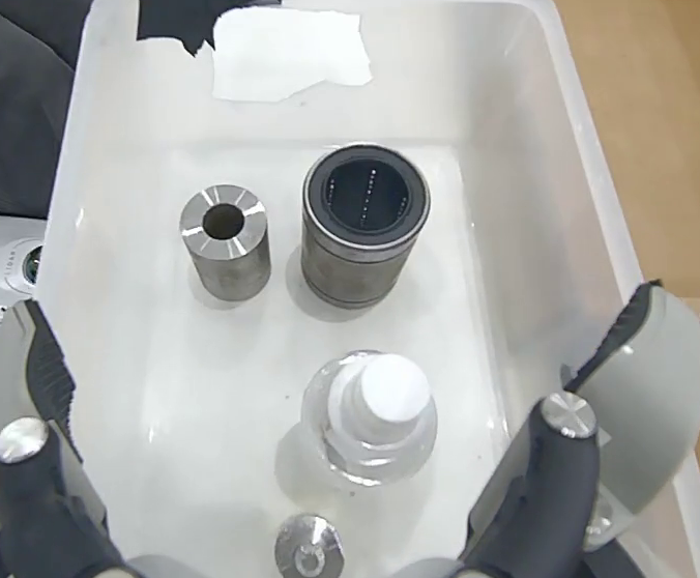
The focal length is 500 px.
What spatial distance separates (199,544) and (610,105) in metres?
0.35

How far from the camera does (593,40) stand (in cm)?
34.1

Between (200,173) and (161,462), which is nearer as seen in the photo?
(161,462)

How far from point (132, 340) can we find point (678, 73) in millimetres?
389

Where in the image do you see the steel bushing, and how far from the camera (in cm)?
(227, 242), 21.0 cm

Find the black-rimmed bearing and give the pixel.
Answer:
[365,226]

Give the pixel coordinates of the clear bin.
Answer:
(63, 176)

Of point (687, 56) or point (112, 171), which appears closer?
point (112, 171)

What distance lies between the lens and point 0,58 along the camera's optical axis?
0.44 m

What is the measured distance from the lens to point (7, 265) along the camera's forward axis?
1.625 ft

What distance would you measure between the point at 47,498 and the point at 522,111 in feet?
0.75

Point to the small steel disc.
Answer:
(310, 548)

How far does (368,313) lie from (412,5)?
0.479 ft

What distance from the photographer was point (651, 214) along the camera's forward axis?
29.2 cm

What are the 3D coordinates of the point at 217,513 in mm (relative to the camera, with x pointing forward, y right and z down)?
(219, -60, 100)

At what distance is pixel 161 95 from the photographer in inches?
9.83

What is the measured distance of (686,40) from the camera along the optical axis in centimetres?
34.8

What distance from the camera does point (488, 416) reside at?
245 millimetres

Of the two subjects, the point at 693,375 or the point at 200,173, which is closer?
the point at 693,375

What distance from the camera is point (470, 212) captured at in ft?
0.93

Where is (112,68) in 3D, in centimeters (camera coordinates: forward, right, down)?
(20.2, -10.3, -9.4)
